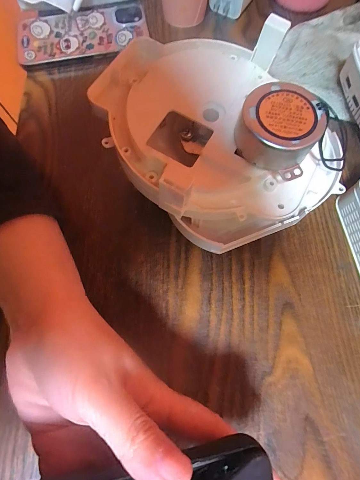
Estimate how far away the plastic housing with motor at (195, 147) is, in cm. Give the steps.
Edges: (145, 37), (235, 248)
Actual size ≈ 17.7 cm
Size in pixels = √((235 − 145)² + (248 − 37)²) = 229 px
Focal length ≈ 250 px
Distance from the camera = focal length × actual size / size in pixels = 250 × 17.7 / 229 = 19.3 cm
